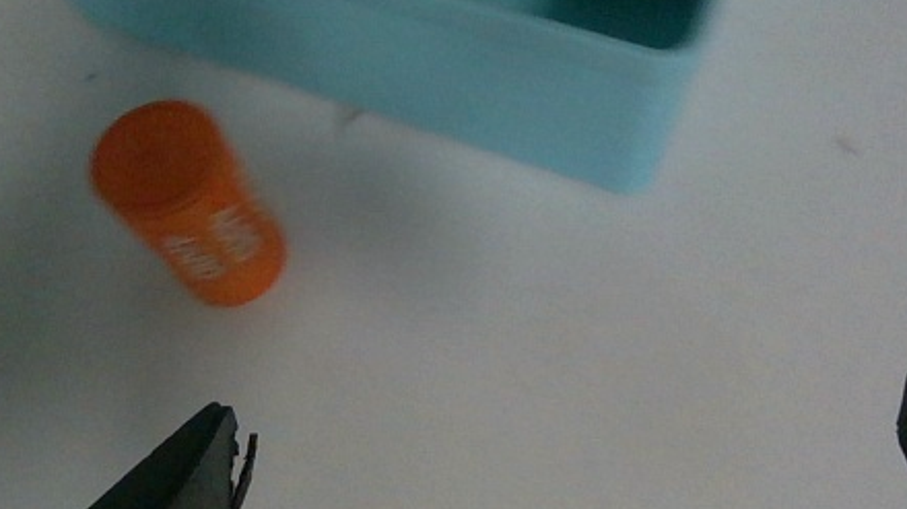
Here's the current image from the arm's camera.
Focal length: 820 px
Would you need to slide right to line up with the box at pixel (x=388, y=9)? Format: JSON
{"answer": false}

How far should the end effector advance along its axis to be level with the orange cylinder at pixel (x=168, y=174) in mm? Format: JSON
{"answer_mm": 165}

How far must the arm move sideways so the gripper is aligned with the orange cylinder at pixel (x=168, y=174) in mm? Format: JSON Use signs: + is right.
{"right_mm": -107}

